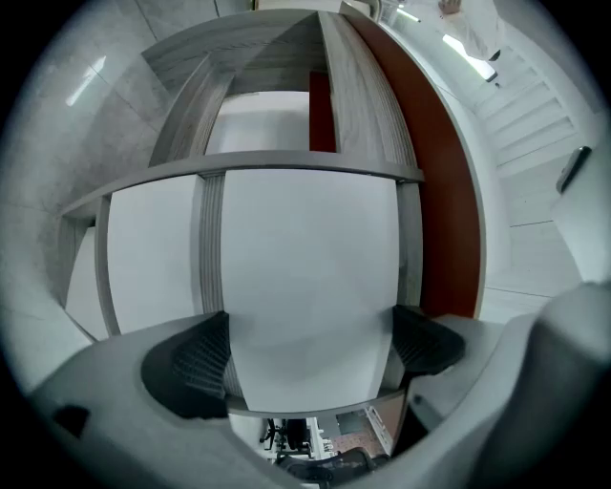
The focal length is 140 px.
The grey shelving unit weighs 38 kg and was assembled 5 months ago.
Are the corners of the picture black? Yes, they are black.
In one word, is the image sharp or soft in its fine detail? Soft
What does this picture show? A fisheye view past a gripper's dark ridged fingers shows grey wood-grain shelving with white backing and a red-brown panel on one side.
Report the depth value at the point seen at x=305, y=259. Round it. ~9 cm
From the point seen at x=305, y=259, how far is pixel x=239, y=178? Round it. ~6 cm
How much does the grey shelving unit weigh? The grey shelving unit weighs 38 kg.
